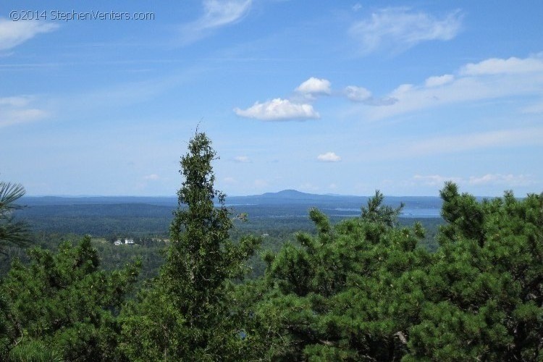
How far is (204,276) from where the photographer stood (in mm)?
8852

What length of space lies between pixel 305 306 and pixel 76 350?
5.55m

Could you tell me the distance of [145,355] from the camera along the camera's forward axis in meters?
8.41

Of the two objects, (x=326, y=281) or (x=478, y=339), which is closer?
(x=478, y=339)

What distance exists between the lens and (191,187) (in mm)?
9031

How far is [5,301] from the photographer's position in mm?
4750

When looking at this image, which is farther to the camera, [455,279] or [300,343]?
[300,343]

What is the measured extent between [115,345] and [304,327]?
4.73m

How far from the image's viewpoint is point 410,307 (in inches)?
366

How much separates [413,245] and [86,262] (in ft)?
27.3

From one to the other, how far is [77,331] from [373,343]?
659 centimetres

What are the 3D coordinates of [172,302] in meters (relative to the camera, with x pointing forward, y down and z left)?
(8.52, 1.94, 1.58)

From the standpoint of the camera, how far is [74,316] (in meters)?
12.6

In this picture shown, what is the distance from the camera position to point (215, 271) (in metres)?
8.94

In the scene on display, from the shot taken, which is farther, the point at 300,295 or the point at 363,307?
the point at 300,295

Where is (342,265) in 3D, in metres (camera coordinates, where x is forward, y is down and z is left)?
(11.41, 1.81, -1.51)

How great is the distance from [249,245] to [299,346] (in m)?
2.87

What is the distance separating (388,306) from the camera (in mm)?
9539

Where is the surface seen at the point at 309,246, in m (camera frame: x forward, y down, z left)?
(12.00, 1.48, -0.86)

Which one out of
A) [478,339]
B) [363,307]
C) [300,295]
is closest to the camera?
[478,339]

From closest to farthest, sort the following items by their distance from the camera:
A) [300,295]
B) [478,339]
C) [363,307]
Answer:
[478,339] < [363,307] < [300,295]

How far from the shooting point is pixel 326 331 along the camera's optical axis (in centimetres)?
1059

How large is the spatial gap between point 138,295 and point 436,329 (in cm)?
899
